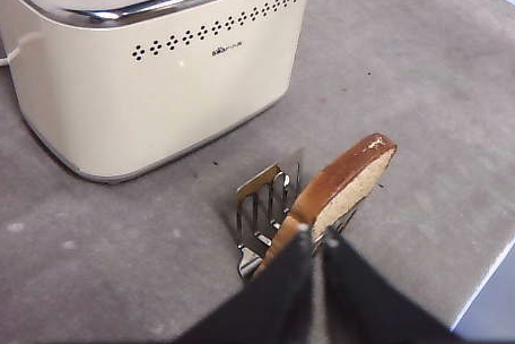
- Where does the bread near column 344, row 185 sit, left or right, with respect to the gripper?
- Right
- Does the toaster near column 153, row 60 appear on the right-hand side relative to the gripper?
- Nope
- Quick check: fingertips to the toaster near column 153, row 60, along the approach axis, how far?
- 254 mm
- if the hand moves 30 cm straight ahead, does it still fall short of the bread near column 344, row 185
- Nope
